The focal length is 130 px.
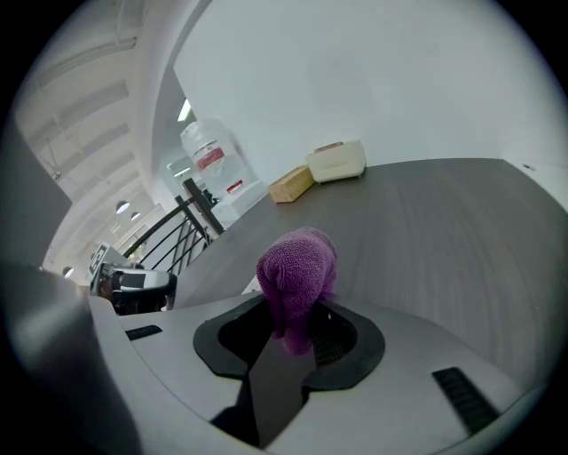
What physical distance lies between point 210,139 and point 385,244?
0.85 m

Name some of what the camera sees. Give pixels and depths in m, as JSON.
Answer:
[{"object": "cloth", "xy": [297, 275], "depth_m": 0.079}]

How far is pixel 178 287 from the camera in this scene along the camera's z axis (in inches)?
14.16

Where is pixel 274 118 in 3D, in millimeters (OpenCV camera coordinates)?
(-71, -522, 553)

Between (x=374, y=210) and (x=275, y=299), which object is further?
(x=374, y=210)

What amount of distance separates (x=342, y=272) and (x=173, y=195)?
4.77 meters

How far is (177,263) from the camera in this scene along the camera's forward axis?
6.380ft

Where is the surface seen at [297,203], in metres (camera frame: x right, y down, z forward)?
(0.033, -0.081, 0.492)

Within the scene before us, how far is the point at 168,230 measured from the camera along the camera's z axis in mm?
1942

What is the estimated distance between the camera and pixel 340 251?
0.23 m

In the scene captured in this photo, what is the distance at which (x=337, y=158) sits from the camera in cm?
42.7

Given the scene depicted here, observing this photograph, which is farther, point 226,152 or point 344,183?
point 226,152

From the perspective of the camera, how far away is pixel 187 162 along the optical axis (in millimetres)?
3575

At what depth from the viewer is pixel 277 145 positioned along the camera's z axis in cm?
64.5

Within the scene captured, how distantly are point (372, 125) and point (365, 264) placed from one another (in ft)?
1.72

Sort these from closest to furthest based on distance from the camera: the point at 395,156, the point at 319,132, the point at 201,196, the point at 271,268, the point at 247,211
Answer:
1. the point at 271,268
2. the point at 395,156
3. the point at 319,132
4. the point at 247,211
5. the point at 201,196

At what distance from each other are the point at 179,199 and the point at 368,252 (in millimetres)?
3709

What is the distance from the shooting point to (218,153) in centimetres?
61.9
